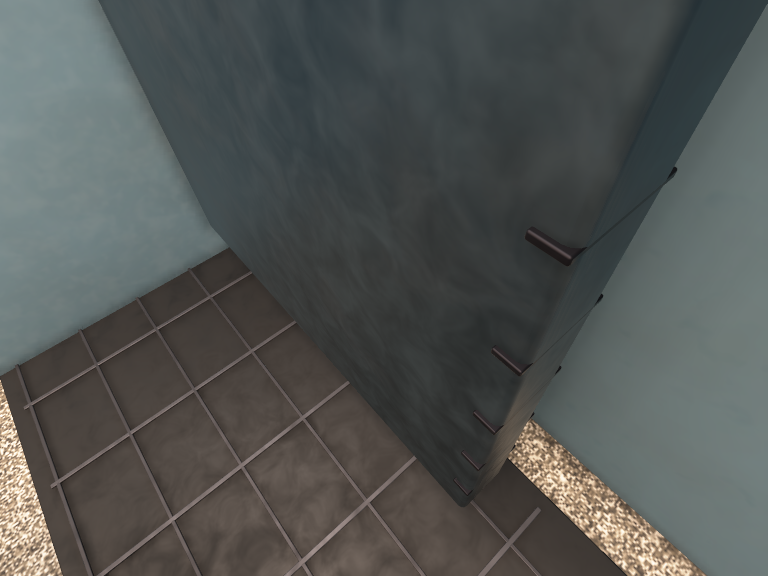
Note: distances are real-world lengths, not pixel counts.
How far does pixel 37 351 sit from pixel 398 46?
48.30 inches

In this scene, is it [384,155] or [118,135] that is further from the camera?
[118,135]

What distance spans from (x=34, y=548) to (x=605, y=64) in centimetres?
115.1

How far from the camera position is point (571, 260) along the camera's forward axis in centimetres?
22.9

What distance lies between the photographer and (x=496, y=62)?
20.3cm

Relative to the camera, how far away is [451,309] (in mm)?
371

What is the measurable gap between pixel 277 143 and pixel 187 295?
0.830 meters

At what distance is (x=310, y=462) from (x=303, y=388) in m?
0.166

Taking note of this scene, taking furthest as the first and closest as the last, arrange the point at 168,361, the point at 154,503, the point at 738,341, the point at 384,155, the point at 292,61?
the point at 168,361 → the point at 154,503 → the point at 738,341 → the point at 292,61 → the point at 384,155

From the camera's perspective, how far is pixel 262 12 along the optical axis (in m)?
0.345

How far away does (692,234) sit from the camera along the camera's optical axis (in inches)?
17.47

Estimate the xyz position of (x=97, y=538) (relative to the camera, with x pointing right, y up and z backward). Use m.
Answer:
(-0.539, -0.472, -0.823)

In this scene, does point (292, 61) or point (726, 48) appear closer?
point (726, 48)

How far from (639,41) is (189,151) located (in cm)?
87.2

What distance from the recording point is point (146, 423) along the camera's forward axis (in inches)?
37.35

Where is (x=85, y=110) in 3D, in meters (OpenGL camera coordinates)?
(-0.576, 0.343, -0.843)

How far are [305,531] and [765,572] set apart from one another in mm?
721

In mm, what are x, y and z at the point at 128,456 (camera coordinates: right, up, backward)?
(-535, -353, -915)

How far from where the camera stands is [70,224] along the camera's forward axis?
3.112 ft

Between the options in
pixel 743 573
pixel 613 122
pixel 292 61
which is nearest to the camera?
pixel 613 122

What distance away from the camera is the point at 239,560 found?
790mm

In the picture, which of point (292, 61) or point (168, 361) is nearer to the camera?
point (292, 61)

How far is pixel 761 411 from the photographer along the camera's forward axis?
1.617 ft
